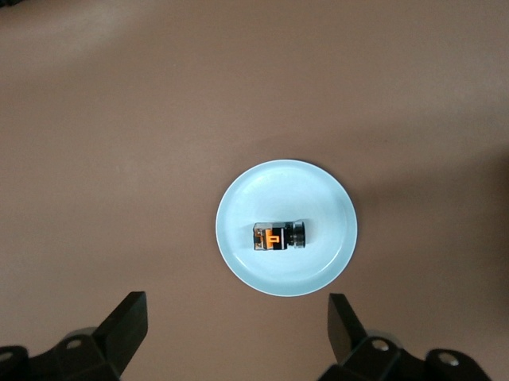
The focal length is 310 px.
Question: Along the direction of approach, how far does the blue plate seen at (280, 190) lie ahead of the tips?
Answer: 25.1 centimeters.

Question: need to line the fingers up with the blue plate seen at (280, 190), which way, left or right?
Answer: Right.

